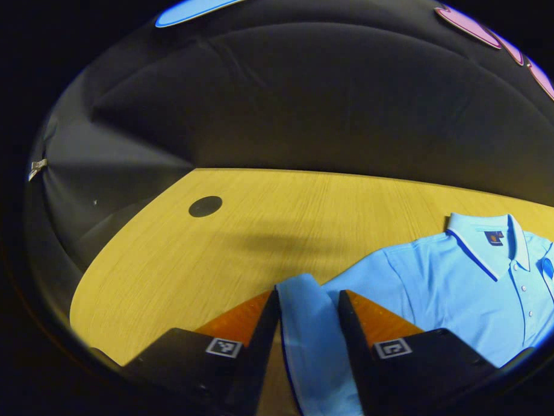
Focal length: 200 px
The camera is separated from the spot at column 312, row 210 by 24 cm.
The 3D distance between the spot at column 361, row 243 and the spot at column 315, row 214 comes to 7 cm.
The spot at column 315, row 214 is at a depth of 24 cm.
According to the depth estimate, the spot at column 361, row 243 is 19 cm from the camera.
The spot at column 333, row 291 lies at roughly 15 cm from the camera.
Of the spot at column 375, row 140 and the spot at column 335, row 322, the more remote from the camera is the spot at column 375, row 140.
